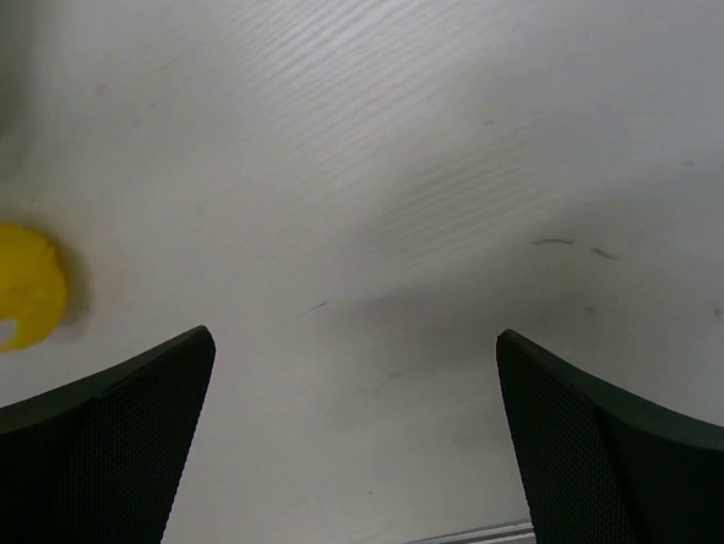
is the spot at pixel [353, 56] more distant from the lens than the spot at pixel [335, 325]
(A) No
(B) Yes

A

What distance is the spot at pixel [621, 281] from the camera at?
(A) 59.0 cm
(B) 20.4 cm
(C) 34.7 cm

B

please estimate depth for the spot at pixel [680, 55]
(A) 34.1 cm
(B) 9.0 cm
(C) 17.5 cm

C

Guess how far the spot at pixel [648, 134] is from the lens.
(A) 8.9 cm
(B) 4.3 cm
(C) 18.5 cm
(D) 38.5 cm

C

